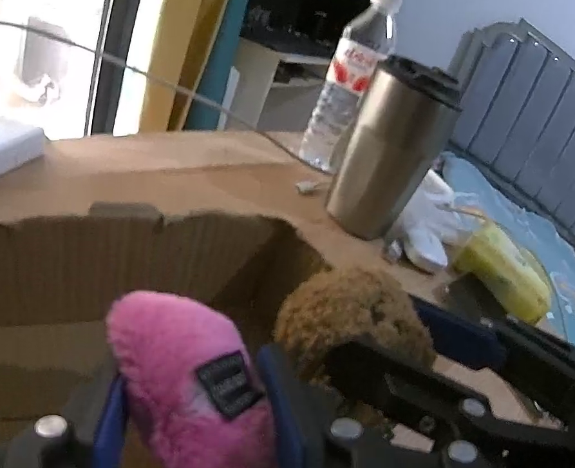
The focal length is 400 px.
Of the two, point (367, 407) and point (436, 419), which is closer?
point (436, 419)

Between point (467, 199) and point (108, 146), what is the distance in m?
1.35

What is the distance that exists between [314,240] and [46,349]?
237mm

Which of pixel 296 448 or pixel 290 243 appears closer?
pixel 296 448

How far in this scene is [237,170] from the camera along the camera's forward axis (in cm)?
39.5

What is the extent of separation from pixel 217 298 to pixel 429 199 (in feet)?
0.96

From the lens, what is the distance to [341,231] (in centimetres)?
37.9

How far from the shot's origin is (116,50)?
1.01 meters

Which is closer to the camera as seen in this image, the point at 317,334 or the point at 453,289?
the point at 317,334

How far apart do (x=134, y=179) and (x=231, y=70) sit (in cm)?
92.1

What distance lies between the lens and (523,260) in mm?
390

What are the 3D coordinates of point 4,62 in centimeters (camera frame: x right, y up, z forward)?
(-130.6, 88.0, 142.3)

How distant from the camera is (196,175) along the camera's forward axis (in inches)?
14.22

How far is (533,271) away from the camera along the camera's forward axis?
0.38m

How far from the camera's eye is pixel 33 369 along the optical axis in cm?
15.5

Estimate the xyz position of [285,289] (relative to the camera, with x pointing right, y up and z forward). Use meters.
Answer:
(-0.001, -0.032, 0.228)

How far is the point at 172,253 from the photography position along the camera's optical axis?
19.5 centimetres
